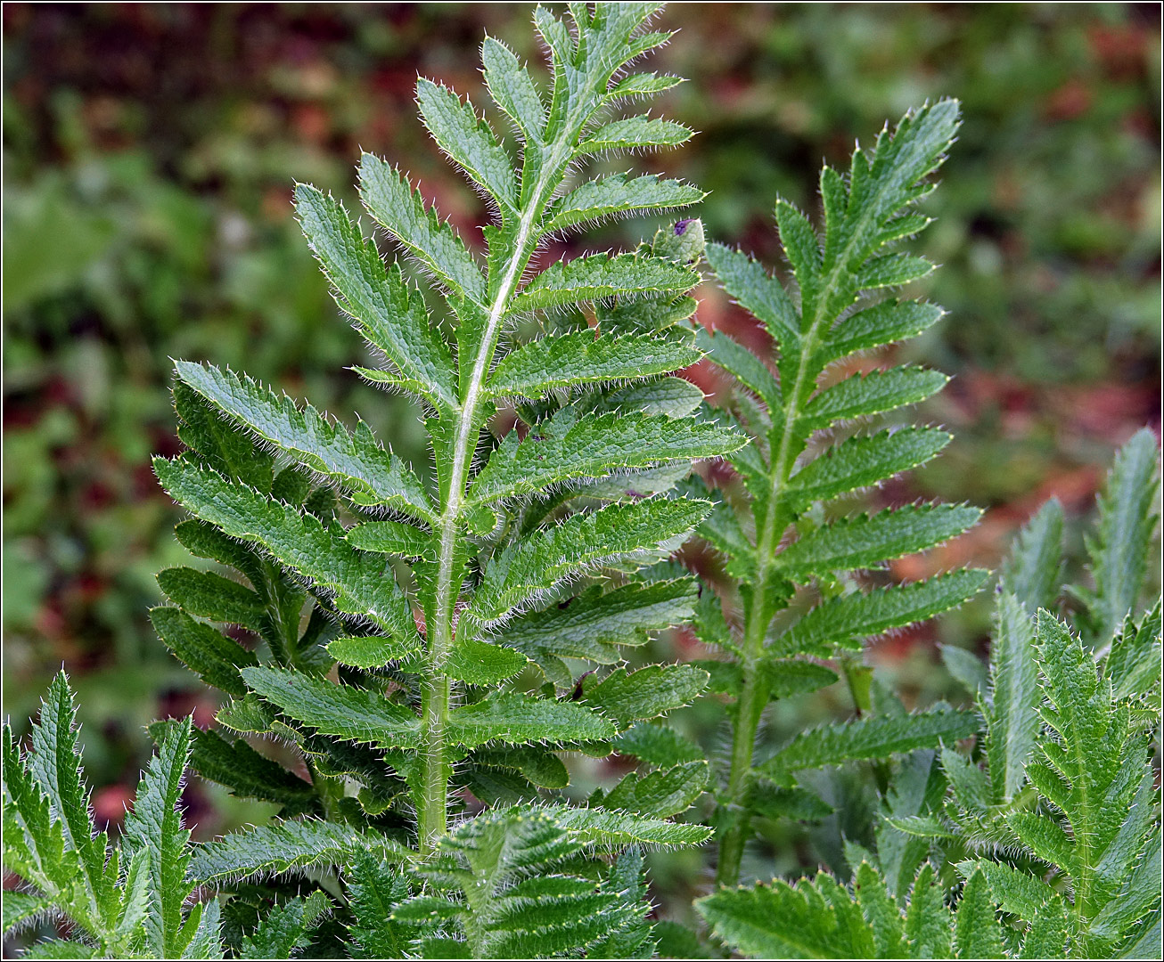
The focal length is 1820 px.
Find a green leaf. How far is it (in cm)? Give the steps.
Position in the image: (592, 452)
Edges: (478, 475), (741, 437)
Apparent span = sqrt((741 - 478)^2 + (475 - 437)^2) = 266 px
Real span: about 7.3 cm
Distance = focal length * real span / apparent span = 1820 * 7.3 / 266 = 49.9 cm
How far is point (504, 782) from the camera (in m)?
0.54
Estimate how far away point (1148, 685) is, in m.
0.52
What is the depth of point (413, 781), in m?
0.51
